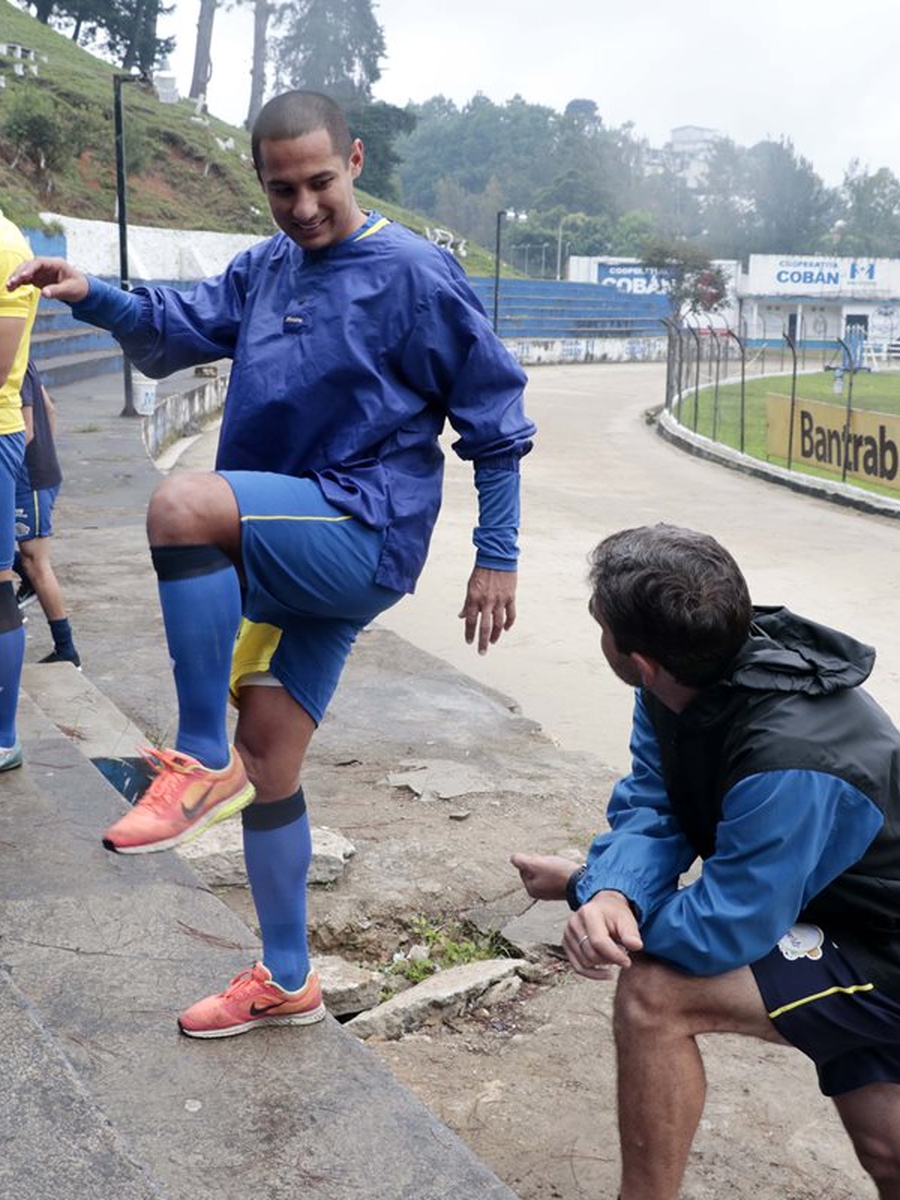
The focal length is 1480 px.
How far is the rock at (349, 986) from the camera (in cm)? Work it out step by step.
Edges: (319, 986), (385, 986)
Real span ≈ 17.1 cm
Span in the image = 385 − 319 = 66 px
Distance from the camera = focal length × real span ÷ span in the image = 1480 × 17.1 ÷ 66 = 383.5 cm
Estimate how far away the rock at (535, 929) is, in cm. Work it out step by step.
Edges: (500, 930), (564, 930)
Real span ≈ 19.5 cm
Span in the image = 564 − 500 = 64 px
Distance from the camera = focal length × real span ÷ span in the image = 1480 × 19.5 ÷ 64 = 450.9 cm
